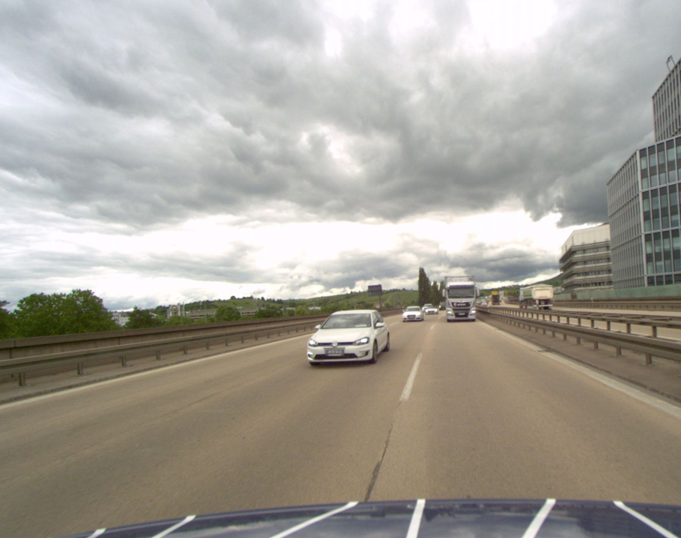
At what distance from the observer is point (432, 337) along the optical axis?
17383mm

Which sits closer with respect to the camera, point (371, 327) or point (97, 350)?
point (371, 327)

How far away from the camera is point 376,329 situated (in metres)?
10.8

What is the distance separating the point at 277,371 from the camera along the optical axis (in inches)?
431

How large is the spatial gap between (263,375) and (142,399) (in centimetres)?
262

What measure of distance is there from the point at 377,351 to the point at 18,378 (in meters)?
7.54

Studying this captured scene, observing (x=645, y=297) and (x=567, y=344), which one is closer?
(x=567, y=344)

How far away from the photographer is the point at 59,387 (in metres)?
10.1

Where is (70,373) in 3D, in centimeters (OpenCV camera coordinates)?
(-699, 291, 1191)

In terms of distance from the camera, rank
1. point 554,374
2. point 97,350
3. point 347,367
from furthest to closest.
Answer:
1. point 97,350
2. point 347,367
3. point 554,374

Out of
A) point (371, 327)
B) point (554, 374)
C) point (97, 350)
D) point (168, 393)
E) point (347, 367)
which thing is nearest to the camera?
point (554, 374)

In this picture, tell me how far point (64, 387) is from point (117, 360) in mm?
1583

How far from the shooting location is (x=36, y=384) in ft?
35.6

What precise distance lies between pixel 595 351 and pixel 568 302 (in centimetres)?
5223

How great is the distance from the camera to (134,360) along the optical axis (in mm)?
14010

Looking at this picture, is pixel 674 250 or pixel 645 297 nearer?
pixel 645 297

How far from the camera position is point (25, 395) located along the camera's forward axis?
9.45 meters

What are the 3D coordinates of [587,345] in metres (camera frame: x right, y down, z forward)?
(7.69, 2.33, 10.42)

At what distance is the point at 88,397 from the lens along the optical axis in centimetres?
904

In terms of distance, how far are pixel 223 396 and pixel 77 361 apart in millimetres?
4637

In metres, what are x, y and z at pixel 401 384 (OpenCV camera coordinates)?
(1.33, 2.41, 7.72)

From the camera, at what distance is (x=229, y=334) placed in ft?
55.4

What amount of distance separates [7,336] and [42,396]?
8003 centimetres
